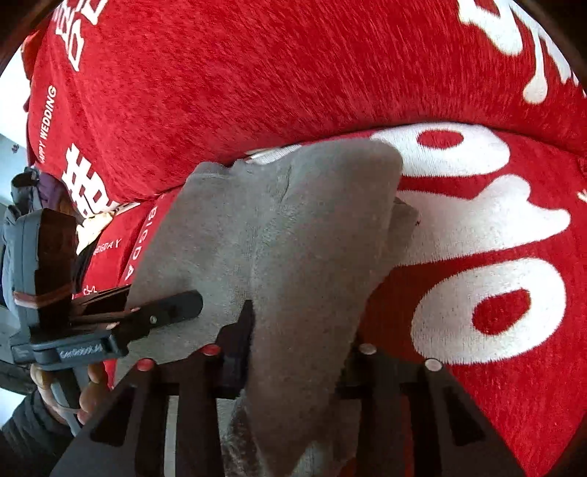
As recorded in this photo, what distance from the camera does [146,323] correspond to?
127 mm

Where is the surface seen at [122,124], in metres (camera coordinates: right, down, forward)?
(-0.215, -0.164, 0.200)

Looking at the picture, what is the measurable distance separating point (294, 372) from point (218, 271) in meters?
0.106

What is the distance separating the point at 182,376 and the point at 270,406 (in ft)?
0.120

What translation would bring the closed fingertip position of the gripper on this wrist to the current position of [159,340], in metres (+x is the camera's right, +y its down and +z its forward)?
(-0.104, 0.036, 0.021)

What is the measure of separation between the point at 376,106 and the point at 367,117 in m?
0.015

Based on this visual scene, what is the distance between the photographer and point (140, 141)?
0.222m

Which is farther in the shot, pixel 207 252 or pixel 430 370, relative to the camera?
pixel 207 252

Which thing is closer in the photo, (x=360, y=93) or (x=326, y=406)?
(x=326, y=406)

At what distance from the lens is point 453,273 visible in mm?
106

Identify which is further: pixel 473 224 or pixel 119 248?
pixel 119 248

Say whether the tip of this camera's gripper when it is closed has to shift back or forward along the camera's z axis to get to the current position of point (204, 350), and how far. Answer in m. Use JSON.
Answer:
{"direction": "back", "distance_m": 0.052}

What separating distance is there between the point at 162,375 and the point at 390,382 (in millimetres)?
81

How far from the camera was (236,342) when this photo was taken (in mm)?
86

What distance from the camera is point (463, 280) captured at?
101 millimetres

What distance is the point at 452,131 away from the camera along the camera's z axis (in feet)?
0.429

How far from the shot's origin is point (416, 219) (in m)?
0.129

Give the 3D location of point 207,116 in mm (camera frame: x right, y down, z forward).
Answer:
(-79, -131, 182)

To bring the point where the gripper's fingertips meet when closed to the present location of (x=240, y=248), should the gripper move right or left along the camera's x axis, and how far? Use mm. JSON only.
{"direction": "left", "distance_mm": 37}

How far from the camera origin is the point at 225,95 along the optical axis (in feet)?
0.516

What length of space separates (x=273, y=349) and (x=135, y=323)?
0.102m

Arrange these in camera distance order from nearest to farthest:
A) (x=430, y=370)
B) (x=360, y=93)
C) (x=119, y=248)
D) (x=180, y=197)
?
(x=430, y=370)
(x=360, y=93)
(x=180, y=197)
(x=119, y=248)

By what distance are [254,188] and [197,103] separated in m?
0.104

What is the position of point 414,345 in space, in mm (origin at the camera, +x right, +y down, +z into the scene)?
(69, 51, 101)

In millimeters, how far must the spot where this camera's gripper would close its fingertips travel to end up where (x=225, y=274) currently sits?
60

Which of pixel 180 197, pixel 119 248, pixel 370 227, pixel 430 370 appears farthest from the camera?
pixel 119 248

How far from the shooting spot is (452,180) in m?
0.127
